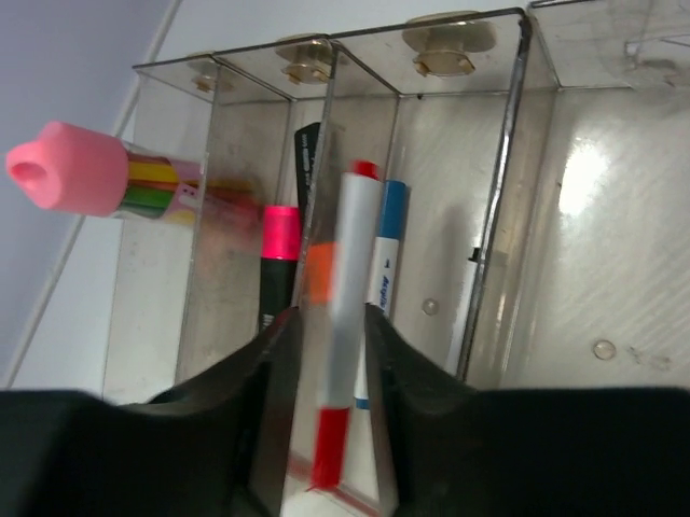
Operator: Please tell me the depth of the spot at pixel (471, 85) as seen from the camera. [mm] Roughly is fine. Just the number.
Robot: 201
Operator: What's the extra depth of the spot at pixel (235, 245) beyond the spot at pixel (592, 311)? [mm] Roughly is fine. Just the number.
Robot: 85
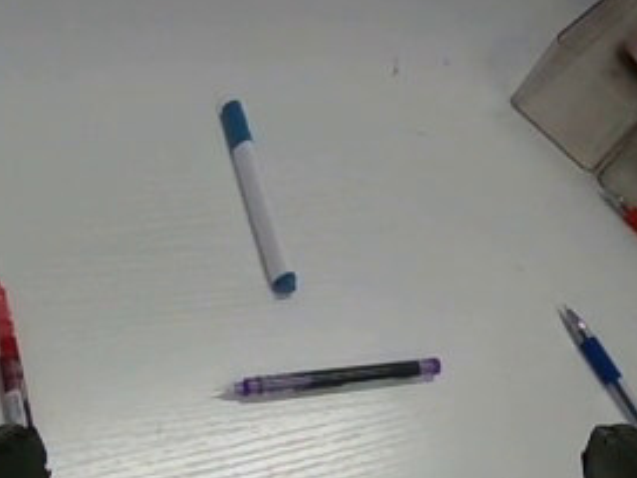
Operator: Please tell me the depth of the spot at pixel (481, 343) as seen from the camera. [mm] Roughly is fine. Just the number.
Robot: 507
